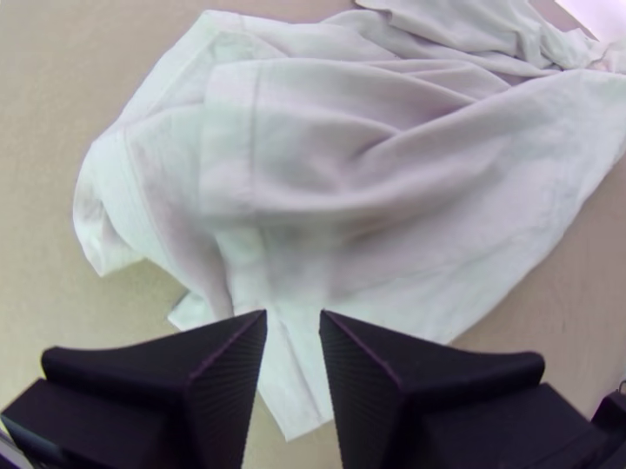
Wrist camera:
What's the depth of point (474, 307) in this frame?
approximately 160 mm
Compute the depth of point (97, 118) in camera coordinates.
approximately 130 mm
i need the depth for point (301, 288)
approximately 141 mm
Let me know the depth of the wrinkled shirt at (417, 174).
approximately 146 mm
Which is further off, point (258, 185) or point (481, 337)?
point (481, 337)
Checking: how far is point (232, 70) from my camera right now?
approximately 130 mm
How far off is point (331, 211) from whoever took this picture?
approximately 133 mm
